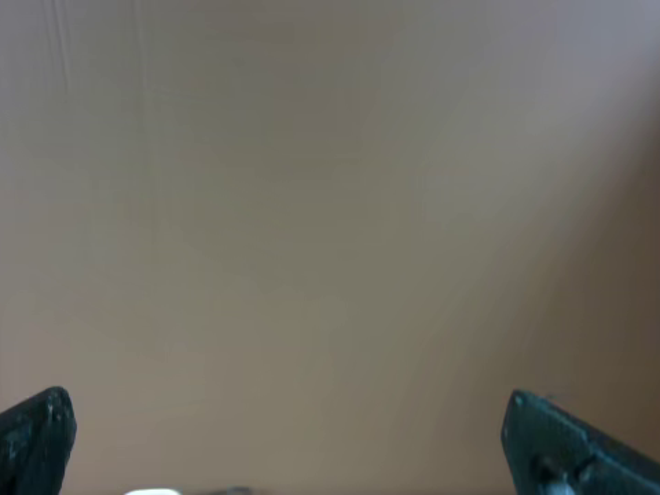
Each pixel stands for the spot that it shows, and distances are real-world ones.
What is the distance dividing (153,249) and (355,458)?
0.43 m

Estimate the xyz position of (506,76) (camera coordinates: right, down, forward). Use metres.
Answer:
(0.205, -0.200, 0.539)

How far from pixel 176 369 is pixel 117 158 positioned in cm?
30.4

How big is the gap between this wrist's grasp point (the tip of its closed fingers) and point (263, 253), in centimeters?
49.3

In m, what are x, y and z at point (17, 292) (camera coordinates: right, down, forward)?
(-0.430, 0.062, 0.572)

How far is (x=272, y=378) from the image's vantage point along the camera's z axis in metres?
0.64

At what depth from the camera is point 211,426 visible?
2.150ft

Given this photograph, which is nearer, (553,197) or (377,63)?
(377,63)

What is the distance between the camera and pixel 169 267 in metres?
0.58

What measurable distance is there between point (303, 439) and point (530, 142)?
0.51m

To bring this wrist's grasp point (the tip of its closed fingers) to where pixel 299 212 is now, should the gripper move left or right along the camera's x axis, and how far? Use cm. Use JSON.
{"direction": "left", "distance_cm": 3.1}

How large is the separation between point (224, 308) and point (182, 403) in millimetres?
170

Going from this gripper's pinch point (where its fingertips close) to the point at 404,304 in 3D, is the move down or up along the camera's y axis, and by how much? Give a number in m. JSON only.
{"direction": "down", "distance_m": 0.042}

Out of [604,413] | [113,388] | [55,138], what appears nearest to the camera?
[55,138]

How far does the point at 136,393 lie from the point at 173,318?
0.460ft

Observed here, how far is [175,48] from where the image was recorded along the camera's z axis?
50.1 cm

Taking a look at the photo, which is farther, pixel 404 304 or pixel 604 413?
pixel 604 413

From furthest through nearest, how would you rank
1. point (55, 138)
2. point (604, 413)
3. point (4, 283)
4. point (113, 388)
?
1. point (604, 413)
2. point (113, 388)
3. point (4, 283)
4. point (55, 138)

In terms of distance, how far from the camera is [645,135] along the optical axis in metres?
0.57

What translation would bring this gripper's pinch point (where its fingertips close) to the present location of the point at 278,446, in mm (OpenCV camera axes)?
(-70, 266, 576)

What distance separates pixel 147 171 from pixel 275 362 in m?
0.31

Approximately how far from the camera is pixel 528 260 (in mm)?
609

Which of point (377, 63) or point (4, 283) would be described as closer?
point (377, 63)

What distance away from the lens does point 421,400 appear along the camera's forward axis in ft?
2.17

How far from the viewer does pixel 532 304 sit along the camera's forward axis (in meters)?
0.63

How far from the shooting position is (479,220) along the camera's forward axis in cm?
58.8

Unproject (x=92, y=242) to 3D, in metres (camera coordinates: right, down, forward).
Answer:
(-0.313, -0.006, 0.560)
